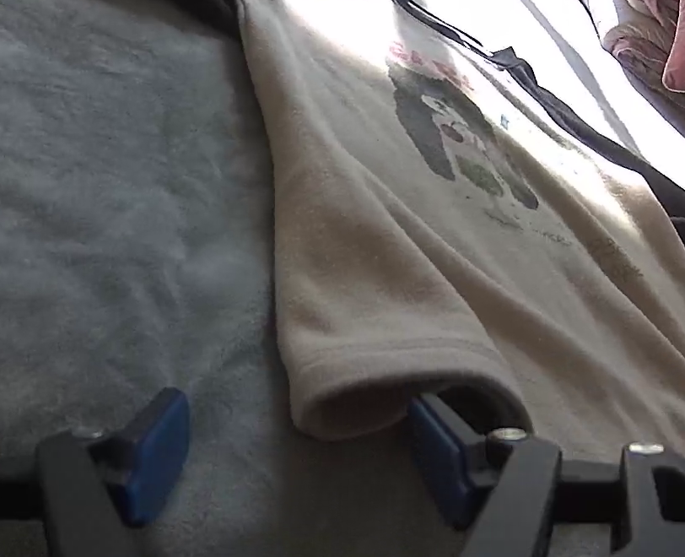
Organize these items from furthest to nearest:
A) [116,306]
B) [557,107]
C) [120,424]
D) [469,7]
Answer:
[469,7] → [557,107] → [116,306] → [120,424]

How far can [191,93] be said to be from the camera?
0.263 m

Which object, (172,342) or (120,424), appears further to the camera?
(172,342)

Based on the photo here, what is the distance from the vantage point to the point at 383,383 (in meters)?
0.168

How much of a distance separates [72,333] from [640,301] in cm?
32.8

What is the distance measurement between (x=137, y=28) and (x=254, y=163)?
9.9 cm

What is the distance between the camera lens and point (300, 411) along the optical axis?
16.8 cm

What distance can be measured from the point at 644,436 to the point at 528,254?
11.1 centimetres

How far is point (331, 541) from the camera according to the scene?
159 millimetres

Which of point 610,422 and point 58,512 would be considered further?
point 610,422

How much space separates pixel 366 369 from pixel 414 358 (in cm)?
1.5

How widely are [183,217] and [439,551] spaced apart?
0.137 meters

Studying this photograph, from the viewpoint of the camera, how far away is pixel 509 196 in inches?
13.91

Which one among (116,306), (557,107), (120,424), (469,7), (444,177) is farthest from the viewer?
(469,7)

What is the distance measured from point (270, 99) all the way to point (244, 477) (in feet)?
0.579

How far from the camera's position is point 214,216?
0.720 ft

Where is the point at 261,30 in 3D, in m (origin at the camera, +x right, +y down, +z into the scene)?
(-0.040, -0.127, 0.304)

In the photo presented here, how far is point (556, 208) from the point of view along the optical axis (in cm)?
38.7

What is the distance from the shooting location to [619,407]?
0.870ft

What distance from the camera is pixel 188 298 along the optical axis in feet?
0.619

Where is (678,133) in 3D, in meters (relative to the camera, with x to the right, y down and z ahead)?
(0.526, -0.218, 0.865)

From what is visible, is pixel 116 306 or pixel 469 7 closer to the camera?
pixel 116 306

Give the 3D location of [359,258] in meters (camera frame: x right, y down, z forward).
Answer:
(0.006, -0.007, 0.217)
